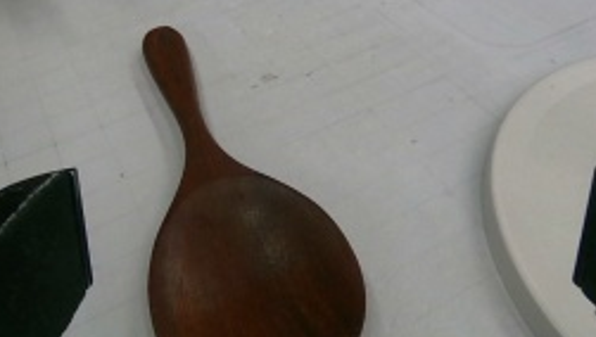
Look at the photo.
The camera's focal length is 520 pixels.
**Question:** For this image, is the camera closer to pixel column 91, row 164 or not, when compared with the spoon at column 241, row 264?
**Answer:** no

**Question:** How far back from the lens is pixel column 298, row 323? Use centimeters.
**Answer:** Roughly 16.9 cm.

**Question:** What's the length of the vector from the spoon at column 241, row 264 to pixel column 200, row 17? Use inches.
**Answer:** It comes to 7.3 in.

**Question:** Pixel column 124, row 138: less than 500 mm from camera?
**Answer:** yes

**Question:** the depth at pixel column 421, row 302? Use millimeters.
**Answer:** Its depth is about 188 mm.

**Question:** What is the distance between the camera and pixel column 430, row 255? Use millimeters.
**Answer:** Roughly 201 mm.

